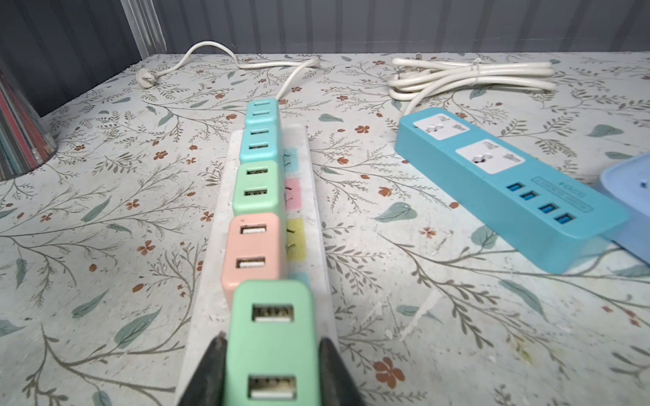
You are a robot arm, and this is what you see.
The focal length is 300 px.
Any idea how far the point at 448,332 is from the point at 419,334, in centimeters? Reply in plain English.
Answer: The estimated distance from the point at 419,334 to the point at 448,332 is 1.6 centimeters.
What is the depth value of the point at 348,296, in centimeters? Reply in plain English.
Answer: The point at 348,296 lies at roughly 20.1 centimeters from the camera.
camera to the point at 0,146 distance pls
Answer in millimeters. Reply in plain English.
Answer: In this image, the depth of the point at 0,146 is roughly 274 millimeters.
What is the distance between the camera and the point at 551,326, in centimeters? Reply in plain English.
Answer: The range from the camera to the point at 551,326 is 19.2 centimeters.
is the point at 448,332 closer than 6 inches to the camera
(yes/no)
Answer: No
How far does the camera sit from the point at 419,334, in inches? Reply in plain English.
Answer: From the lens, the point at 419,334 is about 7.3 inches away.
